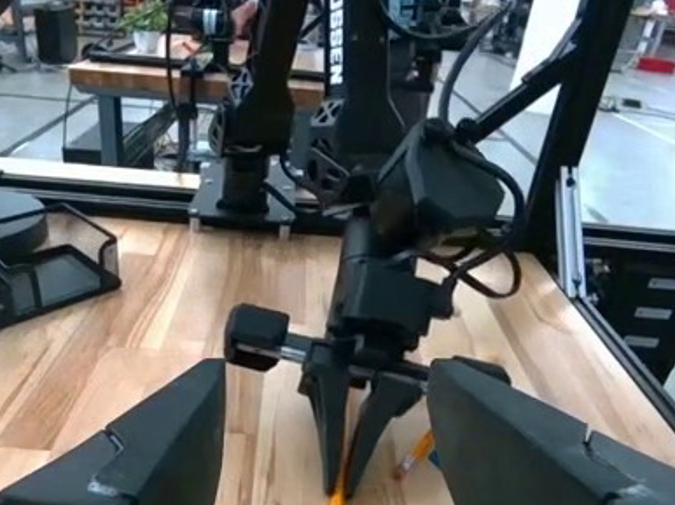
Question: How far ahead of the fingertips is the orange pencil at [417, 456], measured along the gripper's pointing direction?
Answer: 227 millimeters

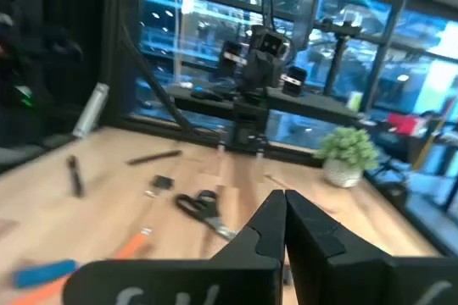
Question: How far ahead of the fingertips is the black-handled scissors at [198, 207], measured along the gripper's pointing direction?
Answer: 286 millimeters

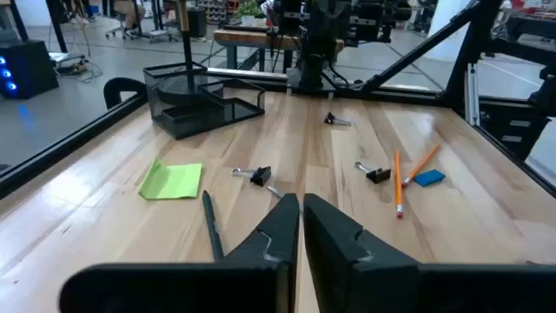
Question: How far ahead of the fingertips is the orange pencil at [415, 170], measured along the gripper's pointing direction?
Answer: 313 millimeters

